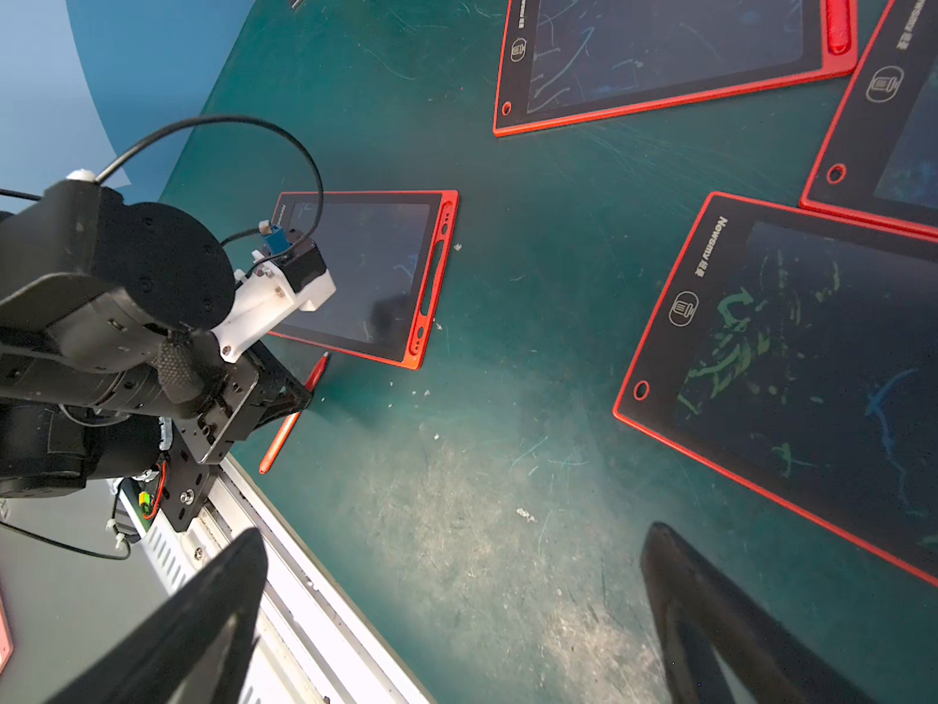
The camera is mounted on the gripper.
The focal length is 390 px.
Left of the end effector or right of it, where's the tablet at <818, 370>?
Right.

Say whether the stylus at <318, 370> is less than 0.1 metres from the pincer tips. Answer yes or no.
No.

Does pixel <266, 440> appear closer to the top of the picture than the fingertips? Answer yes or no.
Yes.

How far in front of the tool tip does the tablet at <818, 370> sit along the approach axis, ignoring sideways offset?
0.117 metres.

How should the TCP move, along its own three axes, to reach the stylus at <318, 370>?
0.123 metres left; 0.101 metres down; 0.245 metres forward.

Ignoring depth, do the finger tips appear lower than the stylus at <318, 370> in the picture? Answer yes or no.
Yes.

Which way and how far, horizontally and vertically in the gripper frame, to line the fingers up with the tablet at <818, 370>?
0.191 metres right; 0.022 metres down.

